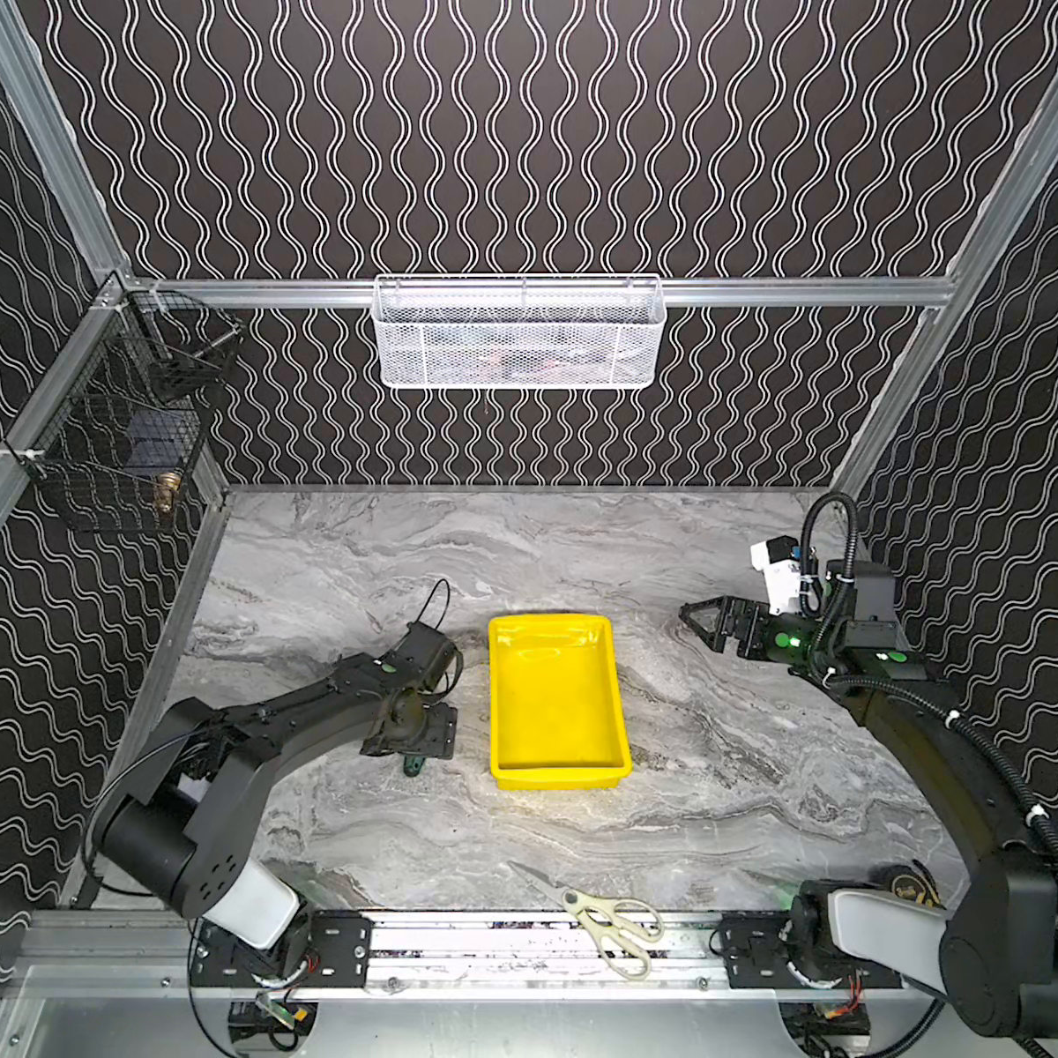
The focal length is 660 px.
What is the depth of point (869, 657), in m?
0.61
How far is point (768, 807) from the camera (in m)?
0.87
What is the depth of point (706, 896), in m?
0.80
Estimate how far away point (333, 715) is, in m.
0.57
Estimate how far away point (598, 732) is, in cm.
93.8
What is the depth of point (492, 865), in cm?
82.2
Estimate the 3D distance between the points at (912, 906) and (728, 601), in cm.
32.0
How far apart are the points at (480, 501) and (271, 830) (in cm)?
64.2
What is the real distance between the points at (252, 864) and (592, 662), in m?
0.59
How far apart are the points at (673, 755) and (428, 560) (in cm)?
50.0
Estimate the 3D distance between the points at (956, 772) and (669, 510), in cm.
75.5
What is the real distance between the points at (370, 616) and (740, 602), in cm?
57.2
